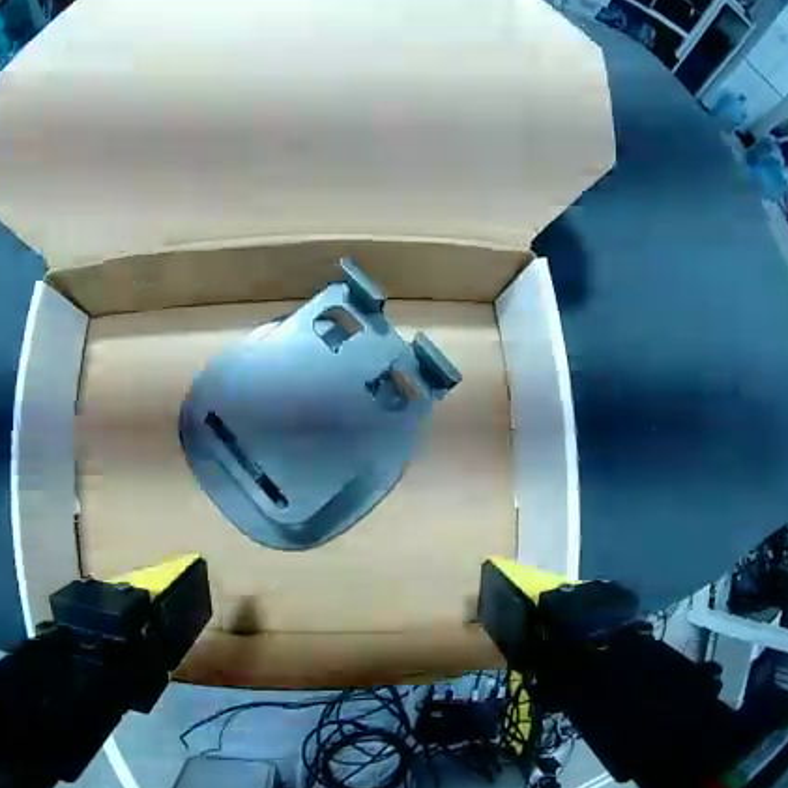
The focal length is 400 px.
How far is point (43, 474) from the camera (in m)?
0.123
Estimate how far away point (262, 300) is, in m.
0.153
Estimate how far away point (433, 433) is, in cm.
14.7
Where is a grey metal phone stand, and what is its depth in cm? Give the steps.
Pixel: (345, 373)
Edges: (219, 506), (394, 332)
Apparent size = √((394 - 219)² + (506 - 332)²) = 247 px
True size ≈ 8.7 cm
Depth = focal length × true size / apparent size = 400 × 8.7 / 247 = 14.1 cm
